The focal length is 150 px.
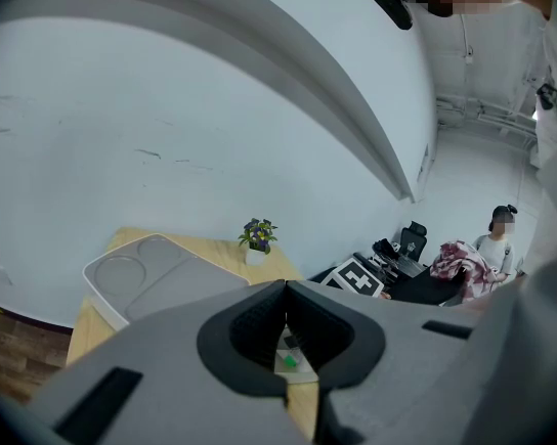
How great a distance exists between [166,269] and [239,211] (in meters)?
0.37

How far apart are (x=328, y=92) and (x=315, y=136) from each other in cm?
21.5

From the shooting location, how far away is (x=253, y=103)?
0.42m

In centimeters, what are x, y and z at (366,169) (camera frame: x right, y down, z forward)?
(63.7, -37.8, 98.7)

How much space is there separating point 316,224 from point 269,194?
1.325 ft

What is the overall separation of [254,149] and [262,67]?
29.6cm

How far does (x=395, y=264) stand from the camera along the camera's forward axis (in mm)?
1100

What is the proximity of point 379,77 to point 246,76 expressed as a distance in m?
0.63

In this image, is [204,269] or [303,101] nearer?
[204,269]

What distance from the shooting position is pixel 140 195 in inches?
14.48

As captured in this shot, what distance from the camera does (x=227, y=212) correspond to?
557 mm

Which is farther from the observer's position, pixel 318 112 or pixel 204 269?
pixel 318 112

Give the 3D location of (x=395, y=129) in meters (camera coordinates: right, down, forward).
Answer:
(0.743, -0.573, 0.726)

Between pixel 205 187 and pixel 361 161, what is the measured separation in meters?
0.96

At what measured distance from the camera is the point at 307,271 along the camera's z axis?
3.615 ft

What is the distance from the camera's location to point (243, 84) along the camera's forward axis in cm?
37.3

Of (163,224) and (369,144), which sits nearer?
(163,224)

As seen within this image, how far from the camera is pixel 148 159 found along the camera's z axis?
340 mm

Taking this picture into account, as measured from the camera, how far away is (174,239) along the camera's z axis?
0.45 meters

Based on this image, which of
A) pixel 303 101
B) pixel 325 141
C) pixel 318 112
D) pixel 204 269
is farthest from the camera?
pixel 325 141

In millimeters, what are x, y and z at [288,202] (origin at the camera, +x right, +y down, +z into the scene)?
(45, -94, 702)

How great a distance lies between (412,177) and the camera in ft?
4.52

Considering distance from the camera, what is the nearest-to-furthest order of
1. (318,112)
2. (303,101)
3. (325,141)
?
1. (303,101)
2. (318,112)
3. (325,141)
